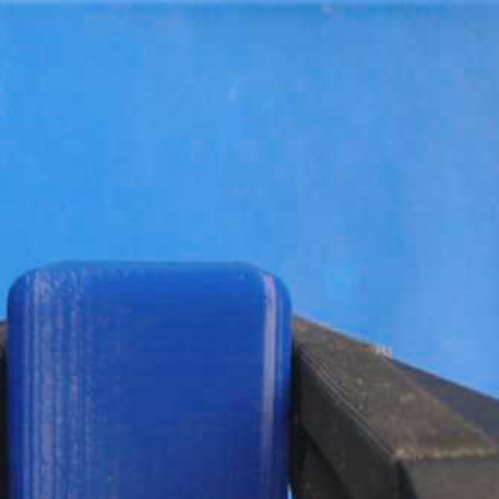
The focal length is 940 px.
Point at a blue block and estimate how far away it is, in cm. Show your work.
Location: (150, 367)
Endpoints: (9, 413), (287, 413)
Apparent size = 287 - 9 = 278 px
Actual size ≈ 3.7 cm
Distance = focal length · actual size / apparent size = 940 · 3.7 / 278 = 12.5 cm
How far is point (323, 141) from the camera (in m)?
0.293
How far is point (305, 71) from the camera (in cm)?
29.1
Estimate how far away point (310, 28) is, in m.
0.289
